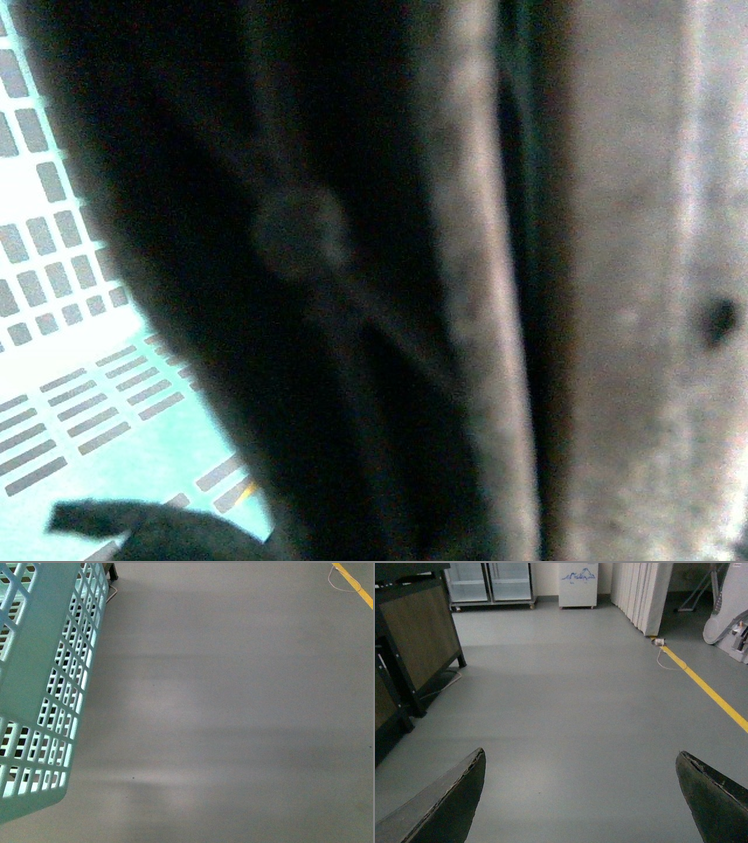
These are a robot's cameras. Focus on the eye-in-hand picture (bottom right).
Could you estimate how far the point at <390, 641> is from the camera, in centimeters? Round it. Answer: 105cm
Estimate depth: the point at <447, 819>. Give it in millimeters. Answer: 72mm
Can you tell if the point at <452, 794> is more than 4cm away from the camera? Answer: Yes
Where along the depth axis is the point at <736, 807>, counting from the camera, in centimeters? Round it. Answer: 7cm
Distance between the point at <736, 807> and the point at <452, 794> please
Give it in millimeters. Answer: 87mm
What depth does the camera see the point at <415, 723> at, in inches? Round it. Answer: 46in
